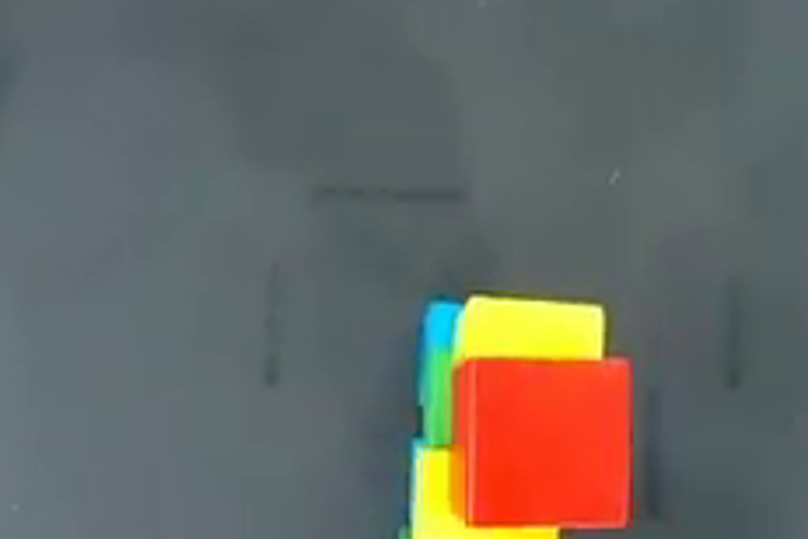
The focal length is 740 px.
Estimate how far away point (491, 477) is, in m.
0.126
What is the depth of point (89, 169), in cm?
23.6
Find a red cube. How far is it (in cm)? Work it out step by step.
Pixel: (540, 425)
Edges: (456, 442), (627, 442)
Apparent span = 627 - 456 = 171 px
Physical span ≈ 3.0 cm
Distance from the camera = focal length * physical span / apparent span = 740 * 3.0 / 171 = 13.0 cm
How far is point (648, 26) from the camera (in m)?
0.268
